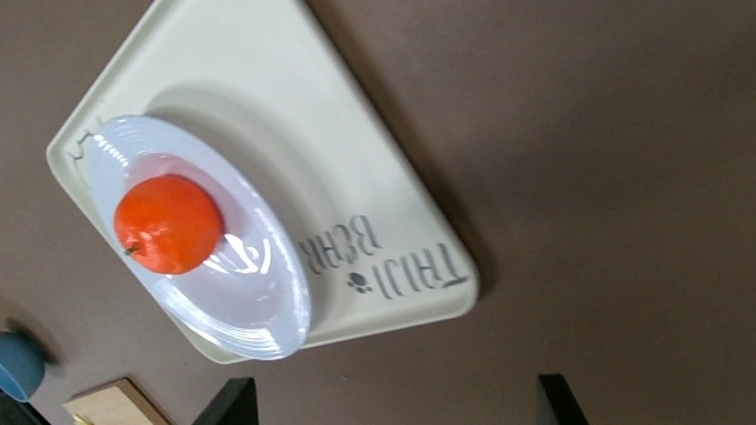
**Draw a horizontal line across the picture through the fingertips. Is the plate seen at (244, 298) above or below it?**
above

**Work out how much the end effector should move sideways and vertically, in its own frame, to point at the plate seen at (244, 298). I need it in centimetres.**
left by 15.5 cm / down by 7.0 cm

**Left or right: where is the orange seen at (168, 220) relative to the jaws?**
left

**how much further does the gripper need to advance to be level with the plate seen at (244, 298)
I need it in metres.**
0.308 m

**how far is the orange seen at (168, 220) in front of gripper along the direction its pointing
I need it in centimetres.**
22.3 cm

